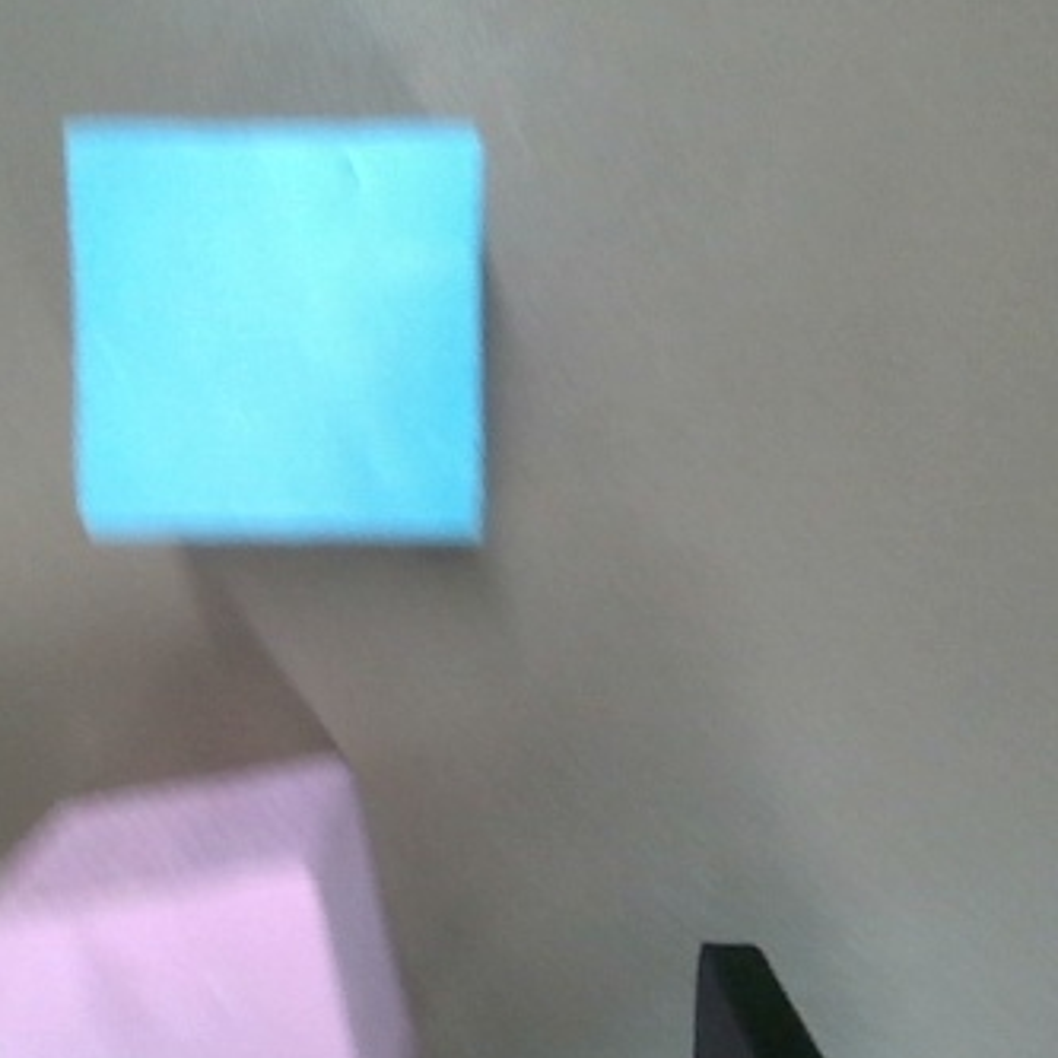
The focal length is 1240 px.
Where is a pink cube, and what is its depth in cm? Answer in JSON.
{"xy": [192, 1008], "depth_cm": 19.6}
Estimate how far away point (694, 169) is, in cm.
23.3
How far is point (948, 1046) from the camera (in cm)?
25.6
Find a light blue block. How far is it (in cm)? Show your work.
Pixel: (278, 271)
Edge pixels: (274, 122), (274, 538)
Apparent size = 538 - 122 = 416 px
Real size ≈ 6.2 cm
Depth = focal length × real size / apparent size = 1240 × 6.2 / 416 = 18.5 cm
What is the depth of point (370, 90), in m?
0.233
